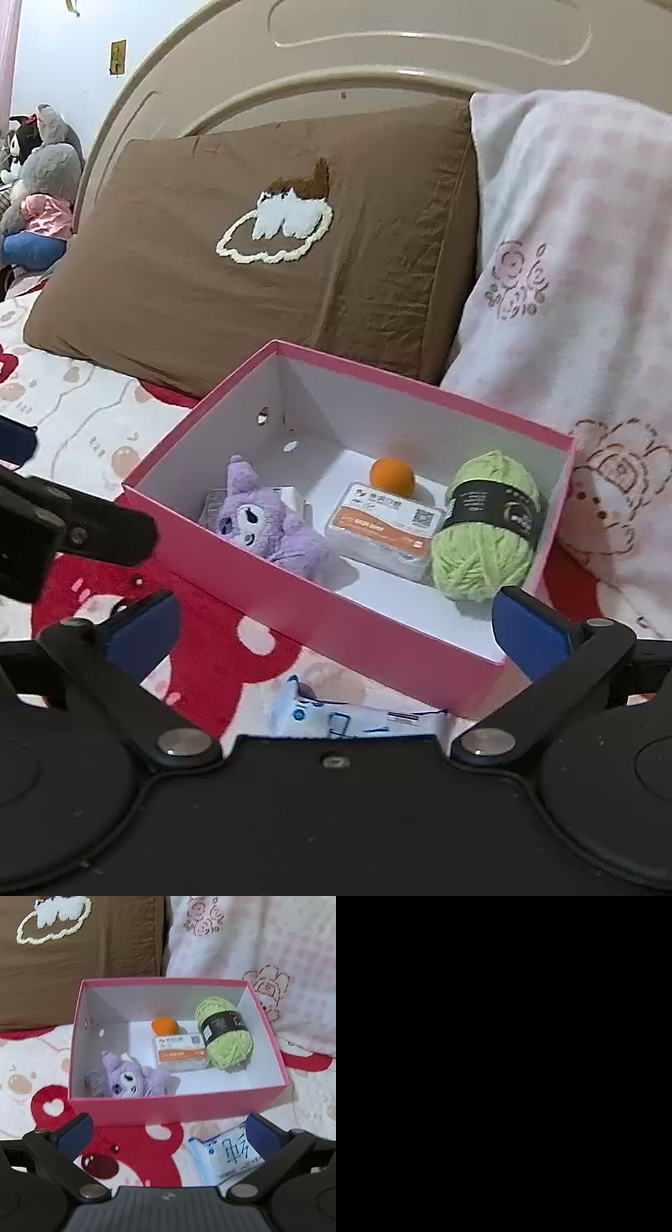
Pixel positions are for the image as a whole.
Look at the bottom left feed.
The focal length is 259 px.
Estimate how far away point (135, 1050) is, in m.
0.45
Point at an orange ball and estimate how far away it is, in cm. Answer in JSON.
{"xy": [164, 1025], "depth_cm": 44.2}
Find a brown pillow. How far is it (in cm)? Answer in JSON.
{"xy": [33, 946], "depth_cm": 37.5}
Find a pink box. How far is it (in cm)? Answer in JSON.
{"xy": [185, 1102], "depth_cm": 31.2}
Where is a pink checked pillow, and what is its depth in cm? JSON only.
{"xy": [302, 946], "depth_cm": 37.9}
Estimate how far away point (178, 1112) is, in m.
0.34
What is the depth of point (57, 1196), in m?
0.05
